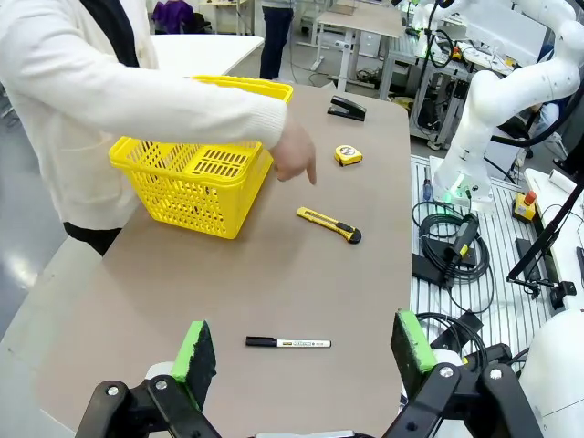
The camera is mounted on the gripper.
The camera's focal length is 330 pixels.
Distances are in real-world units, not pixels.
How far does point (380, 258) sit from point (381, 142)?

0.413 metres

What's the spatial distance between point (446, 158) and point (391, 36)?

1.290 metres

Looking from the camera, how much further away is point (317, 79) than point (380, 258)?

2.470 metres

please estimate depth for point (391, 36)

1.797 metres

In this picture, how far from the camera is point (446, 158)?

0.966 metres

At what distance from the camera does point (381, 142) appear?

0.906 metres

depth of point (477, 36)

1.833 metres

